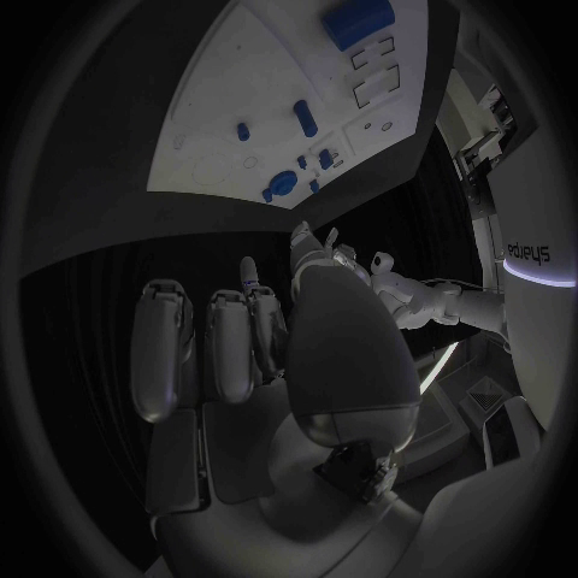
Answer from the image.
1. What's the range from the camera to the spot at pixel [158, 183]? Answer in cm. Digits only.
17.1
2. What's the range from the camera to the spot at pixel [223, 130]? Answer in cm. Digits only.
14.3
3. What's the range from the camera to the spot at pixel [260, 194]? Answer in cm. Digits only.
33.3
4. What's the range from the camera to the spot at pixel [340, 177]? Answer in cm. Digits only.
38.7
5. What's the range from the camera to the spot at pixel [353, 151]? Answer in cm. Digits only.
27.5
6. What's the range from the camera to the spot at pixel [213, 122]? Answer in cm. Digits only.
12.7
